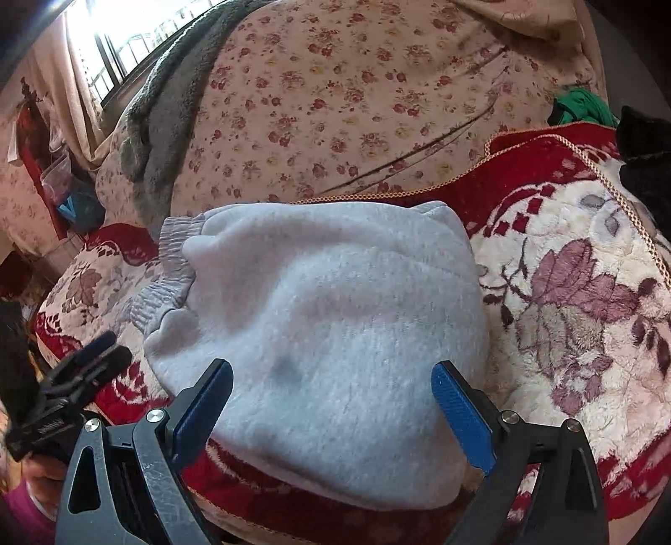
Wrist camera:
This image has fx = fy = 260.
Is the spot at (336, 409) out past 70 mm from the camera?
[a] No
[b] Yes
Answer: b
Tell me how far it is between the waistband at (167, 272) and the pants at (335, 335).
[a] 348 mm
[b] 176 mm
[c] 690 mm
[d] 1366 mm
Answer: b
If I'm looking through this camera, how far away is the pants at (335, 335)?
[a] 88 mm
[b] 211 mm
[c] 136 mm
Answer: c
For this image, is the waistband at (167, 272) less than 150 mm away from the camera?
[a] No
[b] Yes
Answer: a
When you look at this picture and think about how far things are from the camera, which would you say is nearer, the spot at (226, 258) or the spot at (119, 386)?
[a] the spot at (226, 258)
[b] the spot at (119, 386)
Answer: a
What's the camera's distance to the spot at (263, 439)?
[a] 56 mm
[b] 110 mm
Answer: b
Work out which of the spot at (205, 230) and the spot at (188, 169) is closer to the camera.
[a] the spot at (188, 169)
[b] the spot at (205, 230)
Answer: b
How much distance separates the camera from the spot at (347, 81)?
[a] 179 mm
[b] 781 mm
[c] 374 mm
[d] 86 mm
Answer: c
